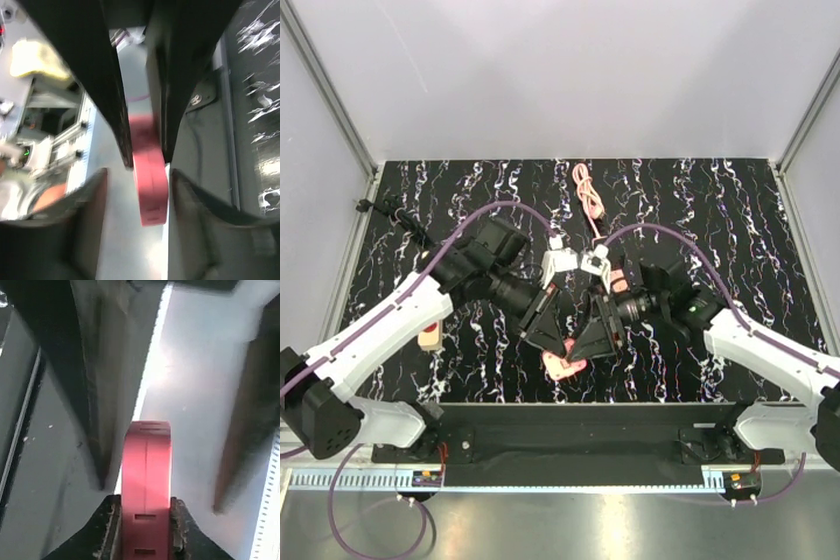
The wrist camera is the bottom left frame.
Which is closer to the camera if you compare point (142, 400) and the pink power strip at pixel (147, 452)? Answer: pink power strip at pixel (147, 452)
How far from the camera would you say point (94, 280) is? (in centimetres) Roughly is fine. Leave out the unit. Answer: 9
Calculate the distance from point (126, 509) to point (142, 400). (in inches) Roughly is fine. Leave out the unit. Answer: 13
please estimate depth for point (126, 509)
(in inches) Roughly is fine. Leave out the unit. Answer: 5
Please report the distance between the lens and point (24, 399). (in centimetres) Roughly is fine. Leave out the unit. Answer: 37
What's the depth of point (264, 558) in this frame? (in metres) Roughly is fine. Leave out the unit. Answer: 0.69
